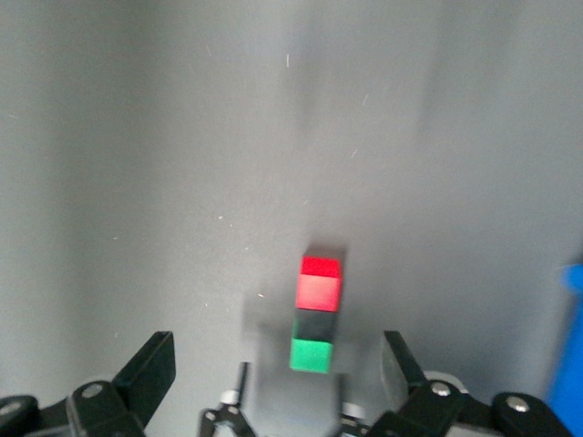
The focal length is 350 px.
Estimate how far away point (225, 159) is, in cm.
30.8
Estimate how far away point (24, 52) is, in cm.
28.9
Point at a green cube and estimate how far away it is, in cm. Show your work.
Location: (311, 355)
Edge pixels: (291, 354), (331, 358)
Size in pixels = √((331 − 291)² + (358 − 354)²) = 40 px
Actual size ≈ 3.6 cm
Distance = focal length × actual size / size in pixels = 350 × 3.6 / 40 = 31.5 cm
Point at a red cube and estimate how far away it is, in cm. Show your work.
Location: (321, 273)
Edge pixels: (317, 310), (322, 257)
Size in pixels = √((322 − 317)² + (310 − 257)²) = 53 px
Actual size ≈ 4.7 cm
Distance = focal length × actual size / size in pixels = 350 × 4.7 / 53 = 31.0 cm
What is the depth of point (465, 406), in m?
0.099
